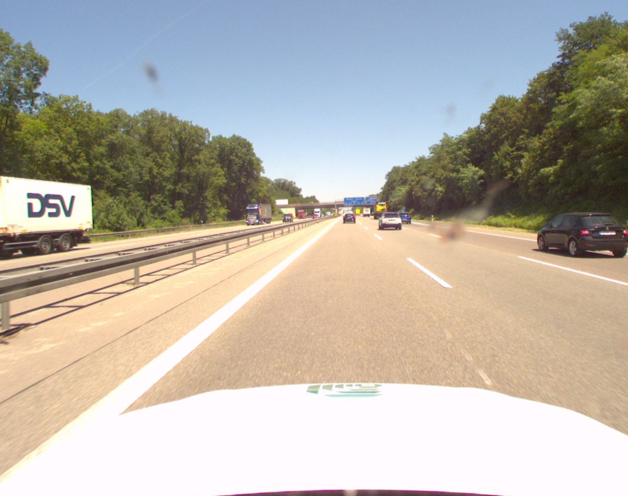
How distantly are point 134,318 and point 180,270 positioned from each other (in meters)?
5.94

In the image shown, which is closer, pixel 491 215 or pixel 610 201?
pixel 610 201

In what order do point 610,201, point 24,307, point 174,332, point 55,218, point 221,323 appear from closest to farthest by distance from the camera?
point 174,332 < point 221,323 < point 24,307 < point 55,218 < point 610,201

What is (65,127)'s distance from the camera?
7163 centimetres

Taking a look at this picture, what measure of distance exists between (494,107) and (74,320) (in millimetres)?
60494

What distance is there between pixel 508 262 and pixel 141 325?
10.6 metres

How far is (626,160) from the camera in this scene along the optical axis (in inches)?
1089

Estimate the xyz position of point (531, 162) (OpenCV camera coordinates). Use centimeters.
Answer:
(2074, -803, 4214)

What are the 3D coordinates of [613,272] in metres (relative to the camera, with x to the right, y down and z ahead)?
(7.22, 0.57, 10.79)

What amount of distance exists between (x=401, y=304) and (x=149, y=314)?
396 centimetres

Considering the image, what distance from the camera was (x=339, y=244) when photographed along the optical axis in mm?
22214

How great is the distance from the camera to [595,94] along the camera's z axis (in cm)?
2888

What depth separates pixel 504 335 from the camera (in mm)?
5558

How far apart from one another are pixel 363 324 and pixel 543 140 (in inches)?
1577

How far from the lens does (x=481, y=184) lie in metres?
68.9

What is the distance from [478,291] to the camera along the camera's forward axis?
28.6ft

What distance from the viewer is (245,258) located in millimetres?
16054

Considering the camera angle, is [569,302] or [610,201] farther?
[610,201]

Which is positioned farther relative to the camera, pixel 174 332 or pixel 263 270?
pixel 263 270

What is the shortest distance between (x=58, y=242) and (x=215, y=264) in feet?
56.4

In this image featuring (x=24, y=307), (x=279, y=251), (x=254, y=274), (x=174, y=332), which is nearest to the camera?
(x=174, y=332)

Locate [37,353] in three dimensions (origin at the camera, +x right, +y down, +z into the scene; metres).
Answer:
(-3.05, 1.14, 5.47)

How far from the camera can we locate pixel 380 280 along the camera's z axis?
33.7 ft
